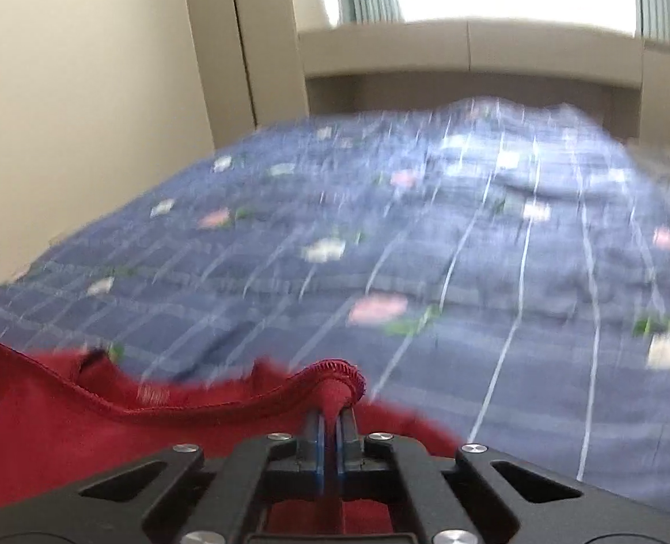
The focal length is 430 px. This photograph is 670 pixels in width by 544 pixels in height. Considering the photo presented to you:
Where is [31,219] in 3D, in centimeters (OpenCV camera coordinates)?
(-104.5, -20.9, 122.0)

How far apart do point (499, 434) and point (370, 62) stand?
1692 mm

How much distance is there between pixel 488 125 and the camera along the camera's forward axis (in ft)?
3.00

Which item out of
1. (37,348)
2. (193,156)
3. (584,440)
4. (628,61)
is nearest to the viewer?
(584,440)

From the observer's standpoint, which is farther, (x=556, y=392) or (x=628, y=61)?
(x=628, y=61)

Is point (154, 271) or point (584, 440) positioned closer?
point (584, 440)

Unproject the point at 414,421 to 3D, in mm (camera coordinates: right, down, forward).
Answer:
(44, 82, 226)

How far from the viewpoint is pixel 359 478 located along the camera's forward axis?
3.55 inches

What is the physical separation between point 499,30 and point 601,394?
1.55m

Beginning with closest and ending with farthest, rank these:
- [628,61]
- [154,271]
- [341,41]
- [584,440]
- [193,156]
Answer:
[584,440], [154,271], [628,61], [341,41], [193,156]

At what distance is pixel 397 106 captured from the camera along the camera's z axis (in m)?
1.92

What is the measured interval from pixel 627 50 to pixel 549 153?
1.02 metres

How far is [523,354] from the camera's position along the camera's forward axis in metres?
0.28

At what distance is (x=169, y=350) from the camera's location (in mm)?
358

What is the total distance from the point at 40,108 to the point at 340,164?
1.17 m

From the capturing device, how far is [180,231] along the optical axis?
1.981 ft

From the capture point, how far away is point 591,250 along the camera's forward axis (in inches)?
15.64

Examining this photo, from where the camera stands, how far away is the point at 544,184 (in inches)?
22.62

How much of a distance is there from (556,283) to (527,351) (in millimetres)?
103

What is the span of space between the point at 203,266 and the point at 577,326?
0.41 metres

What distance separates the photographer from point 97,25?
1313 mm

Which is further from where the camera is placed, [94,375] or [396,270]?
[396,270]

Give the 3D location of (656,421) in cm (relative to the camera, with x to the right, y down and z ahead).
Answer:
(20.6, 8.9, 20.6)
